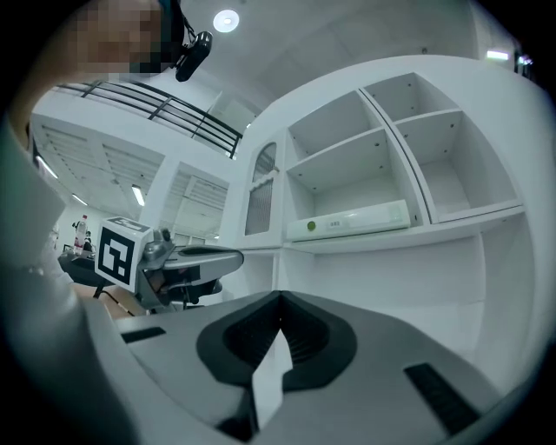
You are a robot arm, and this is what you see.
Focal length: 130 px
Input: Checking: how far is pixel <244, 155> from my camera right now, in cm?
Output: 174.2 centimetres
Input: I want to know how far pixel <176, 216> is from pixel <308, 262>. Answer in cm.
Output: 453.8 centimetres
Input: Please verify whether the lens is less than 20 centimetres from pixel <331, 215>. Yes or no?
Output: no
